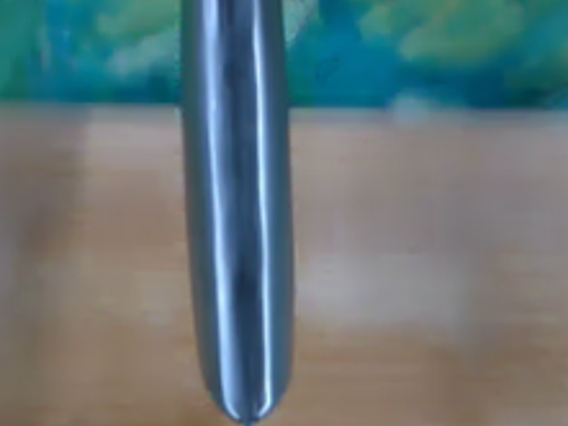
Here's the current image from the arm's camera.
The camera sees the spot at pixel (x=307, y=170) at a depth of 310 mm.
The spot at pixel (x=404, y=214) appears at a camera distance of 310 mm.
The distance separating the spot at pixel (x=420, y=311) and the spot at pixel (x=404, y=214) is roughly 26 mm.
